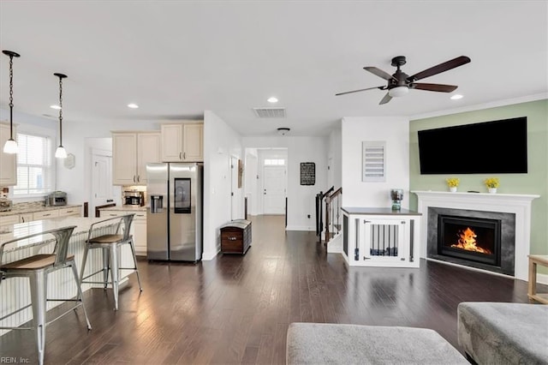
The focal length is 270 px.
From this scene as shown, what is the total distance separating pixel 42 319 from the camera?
2080 mm

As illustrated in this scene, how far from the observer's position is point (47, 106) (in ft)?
14.7

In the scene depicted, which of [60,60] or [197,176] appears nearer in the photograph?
[60,60]

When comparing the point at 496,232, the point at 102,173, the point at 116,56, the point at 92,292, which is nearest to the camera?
the point at 116,56

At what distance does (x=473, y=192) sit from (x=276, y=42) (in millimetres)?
4046

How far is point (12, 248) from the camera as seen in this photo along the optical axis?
2.15 metres

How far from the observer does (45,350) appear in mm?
2203

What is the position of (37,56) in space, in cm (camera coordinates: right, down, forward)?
(-233, -124, 268)

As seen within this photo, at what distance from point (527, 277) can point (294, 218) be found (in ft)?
15.9

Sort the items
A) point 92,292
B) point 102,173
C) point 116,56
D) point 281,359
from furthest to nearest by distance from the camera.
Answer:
point 102,173 → point 92,292 → point 116,56 → point 281,359

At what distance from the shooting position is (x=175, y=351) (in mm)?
2195

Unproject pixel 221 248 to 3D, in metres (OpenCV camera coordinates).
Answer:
(-1.01, 1.27, 5.23)

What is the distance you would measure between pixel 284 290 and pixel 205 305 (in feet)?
3.23

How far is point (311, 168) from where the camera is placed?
757 cm

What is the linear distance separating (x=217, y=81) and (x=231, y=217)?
3840 mm

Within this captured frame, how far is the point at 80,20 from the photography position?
2.08m

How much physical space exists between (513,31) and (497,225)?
3.08m

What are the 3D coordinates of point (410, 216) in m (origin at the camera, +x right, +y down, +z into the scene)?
(2.22, 0.55, 4.43)

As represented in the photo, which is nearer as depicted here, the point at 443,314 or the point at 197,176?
the point at 443,314

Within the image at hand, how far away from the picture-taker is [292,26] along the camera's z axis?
215cm

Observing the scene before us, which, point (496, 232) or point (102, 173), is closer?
point (496, 232)

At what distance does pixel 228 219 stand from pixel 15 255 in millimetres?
3908

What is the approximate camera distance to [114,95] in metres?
3.90
